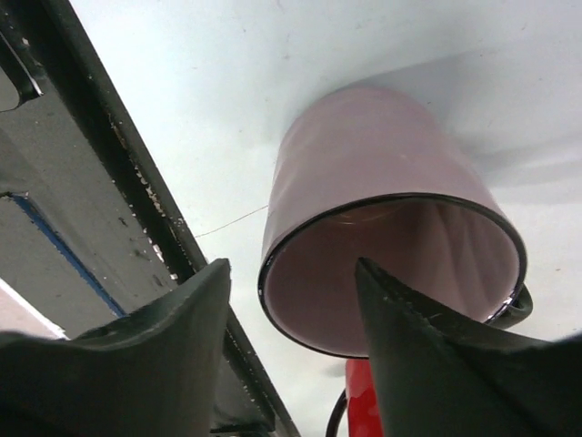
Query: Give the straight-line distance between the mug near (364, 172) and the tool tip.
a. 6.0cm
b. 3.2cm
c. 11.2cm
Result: a.
